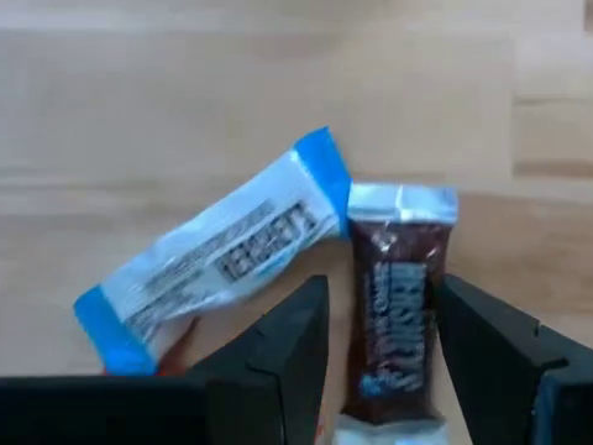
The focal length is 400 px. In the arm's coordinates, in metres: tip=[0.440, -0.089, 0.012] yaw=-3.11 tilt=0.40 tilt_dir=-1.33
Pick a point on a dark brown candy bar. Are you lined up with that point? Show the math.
Dark brown candy bar: pixel (395, 303)
Where the gripper would land: (389, 290)
Gap right in the picture ~ 0.002 m
Gap up in the picture ~ -0.004 m
Picture right, in the arm's axes = (cos(yaw), sin(yaw)) = (cos(-3.11), sin(-3.11)) = (-1.000, -0.032)
Picture up, in the arm's axes = (-sin(yaw), cos(yaw)) = (0.032, -1.000)
Move = gap right * picture right + gap up * picture up = 0.002 * (-1.000, -0.032) + (-0.004) * (0.032, -1.000) = (-0.002, 0.004) m
New position = tip + move = (0.440, -0.089) + (-0.002, 0.004) = (0.438, -0.085) m
Length of the move = sqrt((-0.002)**2 + 0.004**2) = 0.004 m
Lined up (within 0.02 m)? 0.004 < 0.02, so yes
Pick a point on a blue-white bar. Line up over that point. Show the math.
Blue-white bar: pixel (226, 252)
Where the gripper would land: (389, 290)
Gap right in the picture ~ -0.049 m
Gap up in the picture ~ 0.010 m
Picture right, in the arm's axes = (cos(yaw), sin(yaw)) = (cos(-3.11), sin(-3.11)) = (-1.000, -0.032)
Picture up, in the arm's axes = (-sin(yaw), cos(yaw)) = (0.032, -1.000)
Move = gap right * picture right + gap up * picture up = -0.049 * (-1.000, -0.032) + 0.010 * (0.032, -1.000) = (0.049, -0.008) m
New position = tip + move = (0.440, -0.089) + (0.049, -0.008) = (0.489, -0.097) m
Length of the move = sqrt(0.049**2 + (-0.008)**2) = 0.050 m
Lined up before moving (within 0.02 m)? 0.050 >= 0.02, so no
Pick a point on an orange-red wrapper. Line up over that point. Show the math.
Orange-red wrapper: pixel (177, 354)
Where the gripper would land: (389, 290)
Gap right in the picture ~ -0.068 m
Gap up in the picture ~ -0.024 m
Picture right, in the arm's axes = (cos(yaw), sin(yaw)) = (cos(-3.11), sin(-3.11)) = (-1.000, -0.032)
Picture up, in the arm's axes = (-sin(yaw), cos(yaw)) = (0.032, -1.000)
Move = gap right * picture right + gap up * picture up = -0.068 * (-1.000, -0.032) + (-0.024) * (0.032, -1.000) = (0.067, 0.026) m
New position = tip + move = (0.440, -0.089) + (0.067, 0.026) = (0.507, -0.063) m
Length of the move = sqrt(0.067**2 + 0.026**2) = 0.072 m
Lined up before moving (within 0.02 m)? 0.072 >= 0.02, so no
